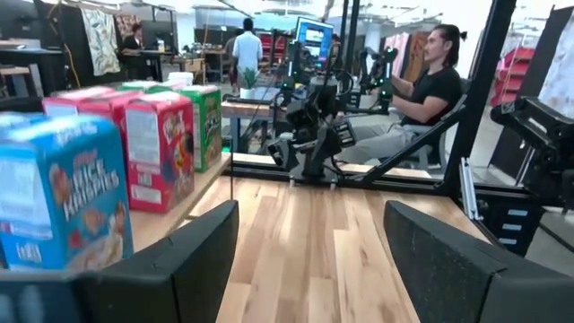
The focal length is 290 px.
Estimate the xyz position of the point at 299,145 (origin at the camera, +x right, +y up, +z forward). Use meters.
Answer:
(0.021, 0.038, 0.604)

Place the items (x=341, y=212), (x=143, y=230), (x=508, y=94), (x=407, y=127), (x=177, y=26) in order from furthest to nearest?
(x=177, y=26)
(x=508, y=94)
(x=407, y=127)
(x=341, y=212)
(x=143, y=230)

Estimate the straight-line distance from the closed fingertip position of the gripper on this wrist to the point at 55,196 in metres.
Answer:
0.163

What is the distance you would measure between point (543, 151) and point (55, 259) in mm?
992

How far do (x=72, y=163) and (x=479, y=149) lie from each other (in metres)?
4.689

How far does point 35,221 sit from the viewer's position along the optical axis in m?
0.172

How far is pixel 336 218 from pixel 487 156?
4.116 meters

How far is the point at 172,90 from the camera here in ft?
1.338

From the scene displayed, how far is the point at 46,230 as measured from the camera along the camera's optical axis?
17.4cm

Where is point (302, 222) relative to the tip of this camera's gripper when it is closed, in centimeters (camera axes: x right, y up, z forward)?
(1.9, -10.2, 49.9)

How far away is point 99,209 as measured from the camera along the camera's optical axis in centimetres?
21.2

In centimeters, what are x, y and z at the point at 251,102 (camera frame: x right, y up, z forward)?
(-24.4, 40.1, 190.7)

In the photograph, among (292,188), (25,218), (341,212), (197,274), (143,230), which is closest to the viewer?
(197,274)

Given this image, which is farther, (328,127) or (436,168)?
(436,168)

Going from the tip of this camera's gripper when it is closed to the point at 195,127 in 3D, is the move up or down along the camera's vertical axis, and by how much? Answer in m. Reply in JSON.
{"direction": "up", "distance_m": 0.070}

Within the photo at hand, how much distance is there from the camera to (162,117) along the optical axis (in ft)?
0.975

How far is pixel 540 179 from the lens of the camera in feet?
2.472

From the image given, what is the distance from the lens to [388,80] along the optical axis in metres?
1.913

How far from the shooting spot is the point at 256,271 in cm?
46.3

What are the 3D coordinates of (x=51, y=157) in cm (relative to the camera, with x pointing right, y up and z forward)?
(-13.9, 0.4, 16.8)

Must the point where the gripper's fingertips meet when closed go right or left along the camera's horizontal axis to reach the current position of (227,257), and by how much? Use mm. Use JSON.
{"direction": "left", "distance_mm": 29}

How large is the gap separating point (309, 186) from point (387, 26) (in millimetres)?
3755

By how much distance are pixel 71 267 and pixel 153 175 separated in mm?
132

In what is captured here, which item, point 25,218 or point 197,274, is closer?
point 197,274

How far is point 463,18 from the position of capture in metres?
3.011

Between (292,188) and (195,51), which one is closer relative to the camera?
(292,188)

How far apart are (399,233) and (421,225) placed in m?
0.013
